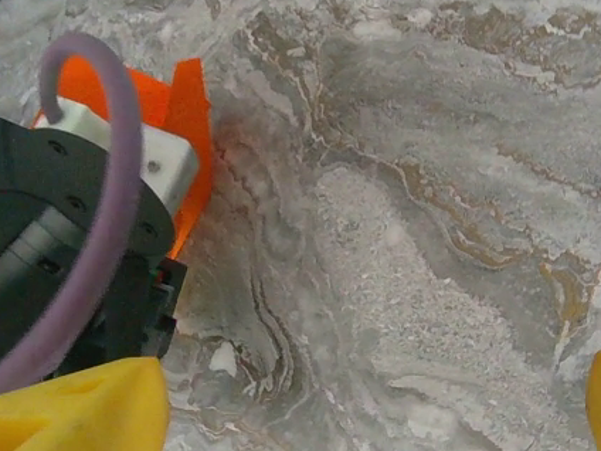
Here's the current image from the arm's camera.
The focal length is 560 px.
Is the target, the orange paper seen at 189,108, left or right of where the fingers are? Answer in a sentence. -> In the photo, the orange paper seen at 189,108 is found to the left of the gripper.
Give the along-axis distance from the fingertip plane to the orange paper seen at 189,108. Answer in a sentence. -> Along the gripper's pointing direction, the orange paper seen at 189,108 lies ahead of the fingertips by 314 mm.
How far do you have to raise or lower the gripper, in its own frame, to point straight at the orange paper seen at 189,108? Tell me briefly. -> The gripper should go 57 mm down.
